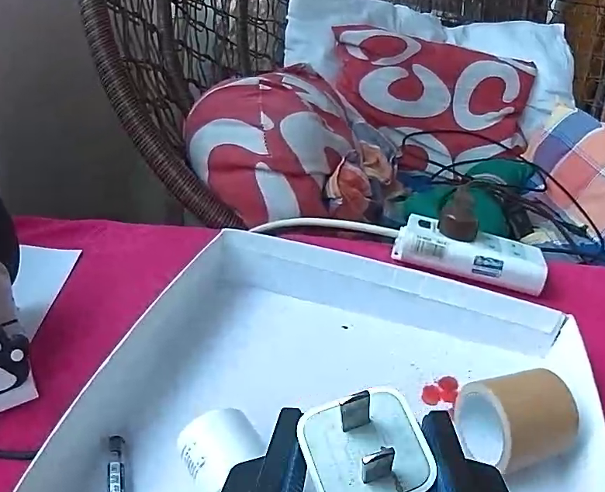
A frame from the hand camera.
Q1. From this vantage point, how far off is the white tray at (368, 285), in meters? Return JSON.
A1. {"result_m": 0.318}

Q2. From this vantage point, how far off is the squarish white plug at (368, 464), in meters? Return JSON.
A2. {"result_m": 0.084}

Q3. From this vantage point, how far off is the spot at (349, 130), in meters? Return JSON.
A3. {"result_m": 0.588}

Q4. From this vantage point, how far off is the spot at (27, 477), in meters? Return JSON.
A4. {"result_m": 0.153}

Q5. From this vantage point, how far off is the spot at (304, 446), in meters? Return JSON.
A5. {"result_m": 0.094}

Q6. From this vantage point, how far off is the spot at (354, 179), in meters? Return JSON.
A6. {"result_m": 0.466}

